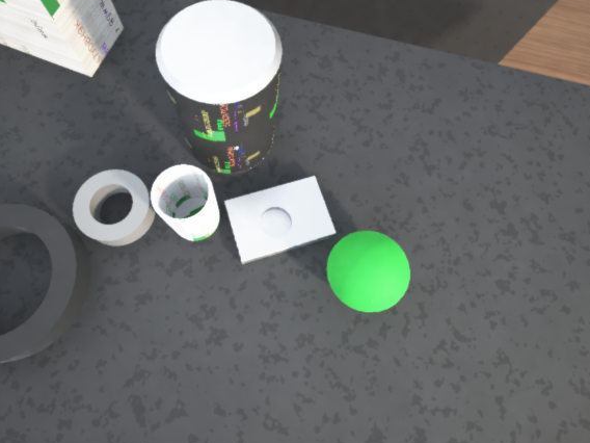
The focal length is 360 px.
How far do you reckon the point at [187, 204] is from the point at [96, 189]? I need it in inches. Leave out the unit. 2.7
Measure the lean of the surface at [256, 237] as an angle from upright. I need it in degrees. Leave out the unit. 90
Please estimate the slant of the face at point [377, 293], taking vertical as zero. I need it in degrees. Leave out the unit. 50
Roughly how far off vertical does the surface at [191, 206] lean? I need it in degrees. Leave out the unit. 90
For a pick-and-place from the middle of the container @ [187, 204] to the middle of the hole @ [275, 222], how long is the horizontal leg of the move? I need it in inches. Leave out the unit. 2.5
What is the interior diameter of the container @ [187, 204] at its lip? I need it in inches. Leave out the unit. 1.4
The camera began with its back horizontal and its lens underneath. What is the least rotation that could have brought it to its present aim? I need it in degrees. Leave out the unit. 16
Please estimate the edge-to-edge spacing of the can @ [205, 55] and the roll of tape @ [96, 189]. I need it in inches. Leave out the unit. 1.8
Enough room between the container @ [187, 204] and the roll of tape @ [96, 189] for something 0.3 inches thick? Yes
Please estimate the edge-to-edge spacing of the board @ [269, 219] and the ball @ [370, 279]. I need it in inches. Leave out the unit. 0.4
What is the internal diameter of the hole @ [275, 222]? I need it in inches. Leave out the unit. 1.0
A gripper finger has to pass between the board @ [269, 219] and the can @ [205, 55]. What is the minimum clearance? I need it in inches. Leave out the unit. 0.9
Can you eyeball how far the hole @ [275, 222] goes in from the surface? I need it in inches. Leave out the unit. 0.3
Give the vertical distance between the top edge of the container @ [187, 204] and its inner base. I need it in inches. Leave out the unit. 2.2
